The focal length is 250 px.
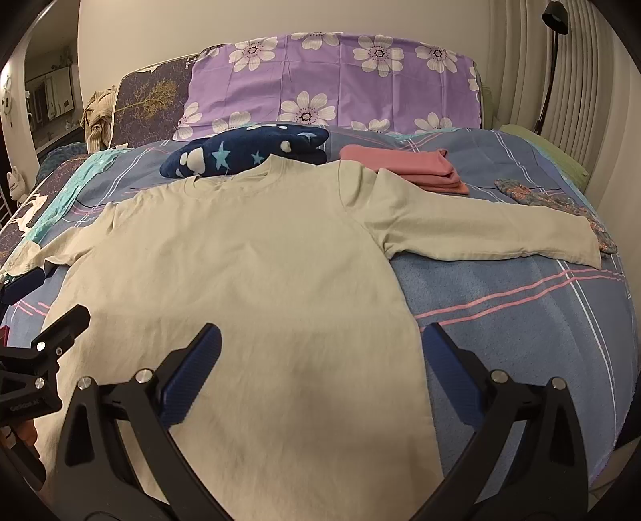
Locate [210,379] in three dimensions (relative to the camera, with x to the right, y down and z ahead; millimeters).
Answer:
(-81, 91, 148)

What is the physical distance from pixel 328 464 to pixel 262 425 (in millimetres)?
50

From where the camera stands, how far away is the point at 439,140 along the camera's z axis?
25.82 inches

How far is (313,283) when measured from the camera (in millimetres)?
218

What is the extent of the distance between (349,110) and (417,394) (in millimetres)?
1041

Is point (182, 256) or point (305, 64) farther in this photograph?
point (305, 64)

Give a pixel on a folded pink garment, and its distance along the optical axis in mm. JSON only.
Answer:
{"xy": [412, 168], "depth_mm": 340}

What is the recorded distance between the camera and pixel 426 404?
13.6cm

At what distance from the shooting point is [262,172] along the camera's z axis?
0.390 m

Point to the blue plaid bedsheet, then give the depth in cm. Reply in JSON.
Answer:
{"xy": [521, 312], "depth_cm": 18.3}

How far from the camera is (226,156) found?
0.428 meters

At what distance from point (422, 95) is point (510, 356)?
1136 millimetres

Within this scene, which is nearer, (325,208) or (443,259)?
(443,259)

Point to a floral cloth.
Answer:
[561, 204]

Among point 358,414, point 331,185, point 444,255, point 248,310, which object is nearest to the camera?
point 358,414

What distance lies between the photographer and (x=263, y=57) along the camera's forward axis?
83.6cm

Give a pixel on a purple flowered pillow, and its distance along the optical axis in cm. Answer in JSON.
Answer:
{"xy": [331, 84], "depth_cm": 88.0}

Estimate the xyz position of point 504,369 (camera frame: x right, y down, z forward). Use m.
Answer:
(0.157, 0.099, 0.148)

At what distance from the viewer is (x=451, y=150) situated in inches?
24.35

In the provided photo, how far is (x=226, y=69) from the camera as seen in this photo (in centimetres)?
84.9

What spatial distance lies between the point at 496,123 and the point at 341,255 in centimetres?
144.3
